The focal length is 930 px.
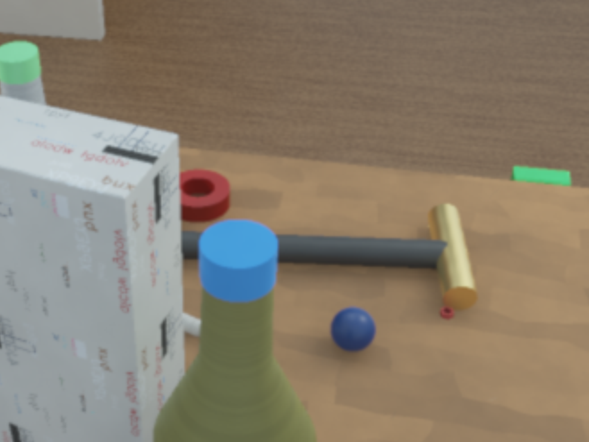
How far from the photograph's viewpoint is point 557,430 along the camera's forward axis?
2.264 feet

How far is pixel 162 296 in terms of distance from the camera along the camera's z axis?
0.475 meters

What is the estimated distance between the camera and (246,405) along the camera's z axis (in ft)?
1.273

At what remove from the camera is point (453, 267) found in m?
0.787

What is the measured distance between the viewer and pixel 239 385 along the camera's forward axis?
385 mm
